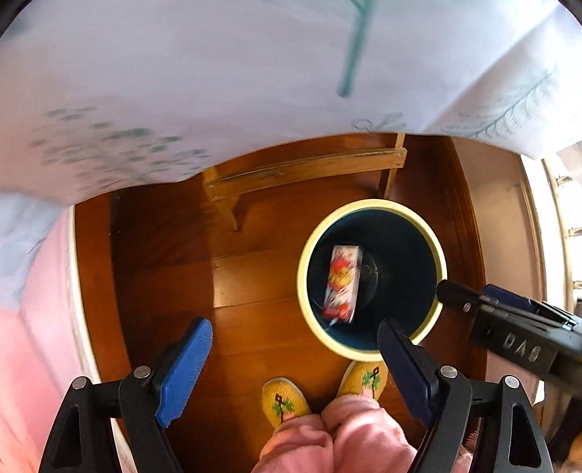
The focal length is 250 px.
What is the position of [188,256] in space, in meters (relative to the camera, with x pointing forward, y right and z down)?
(0.583, -0.259, 0.047)

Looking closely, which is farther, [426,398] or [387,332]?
[387,332]

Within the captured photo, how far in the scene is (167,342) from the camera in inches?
21.31

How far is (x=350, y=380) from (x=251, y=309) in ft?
0.986

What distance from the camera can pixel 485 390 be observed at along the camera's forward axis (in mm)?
55

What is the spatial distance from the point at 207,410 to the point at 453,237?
85.6 centimetres

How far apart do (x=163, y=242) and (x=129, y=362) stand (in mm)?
314

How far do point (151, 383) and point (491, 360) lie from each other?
0.782 meters

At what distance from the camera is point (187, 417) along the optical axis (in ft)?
1.649

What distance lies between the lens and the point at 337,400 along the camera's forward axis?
479mm

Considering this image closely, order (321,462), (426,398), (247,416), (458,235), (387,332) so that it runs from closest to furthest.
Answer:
1. (426,398)
2. (387,332)
3. (321,462)
4. (247,416)
5. (458,235)

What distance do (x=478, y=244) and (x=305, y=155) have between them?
1.740 feet

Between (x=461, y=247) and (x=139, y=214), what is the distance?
91.7 cm

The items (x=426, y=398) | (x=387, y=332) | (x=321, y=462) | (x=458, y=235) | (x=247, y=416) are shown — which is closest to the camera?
(x=426, y=398)

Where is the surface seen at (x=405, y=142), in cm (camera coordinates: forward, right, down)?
(67.3, 35.5, -30.1)

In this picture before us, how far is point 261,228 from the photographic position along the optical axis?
603 mm

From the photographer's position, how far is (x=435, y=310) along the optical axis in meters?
0.332

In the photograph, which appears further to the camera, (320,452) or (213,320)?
(213,320)

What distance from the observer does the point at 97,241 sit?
376mm

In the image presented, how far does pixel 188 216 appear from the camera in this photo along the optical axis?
59.9 cm

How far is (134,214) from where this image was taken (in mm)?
590

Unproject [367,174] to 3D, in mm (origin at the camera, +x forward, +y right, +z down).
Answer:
(641, 207, -173)
